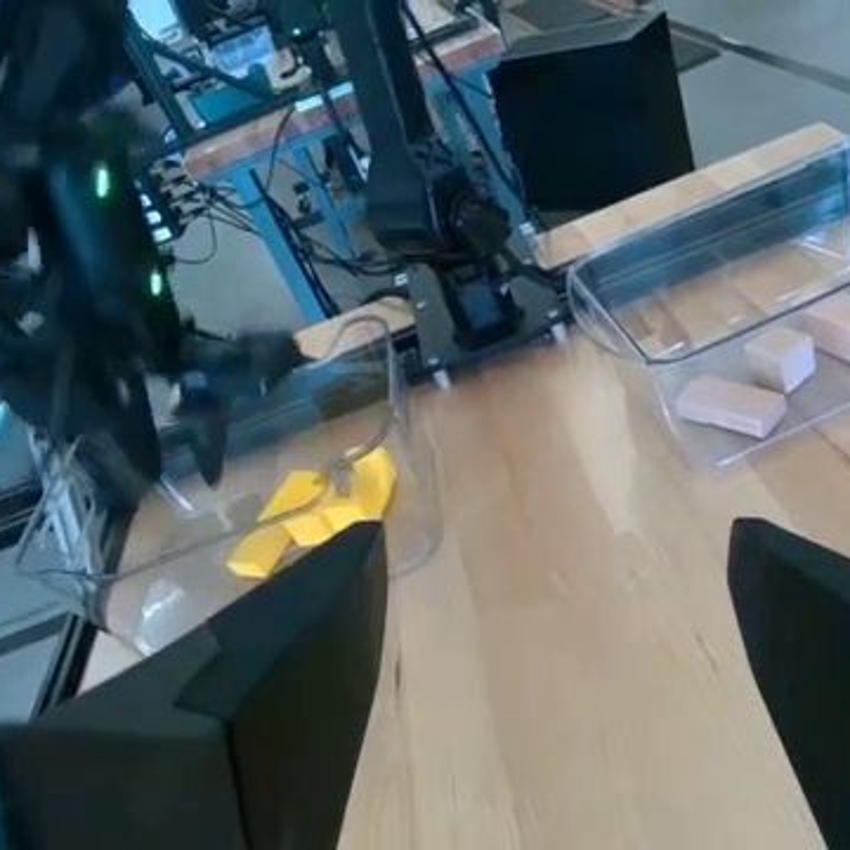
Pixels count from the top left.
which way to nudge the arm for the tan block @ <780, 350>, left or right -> right
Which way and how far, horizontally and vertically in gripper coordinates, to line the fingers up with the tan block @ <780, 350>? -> 0.17 m to the right, 0.07 m down
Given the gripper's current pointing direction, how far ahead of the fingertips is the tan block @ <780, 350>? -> 0.37 m
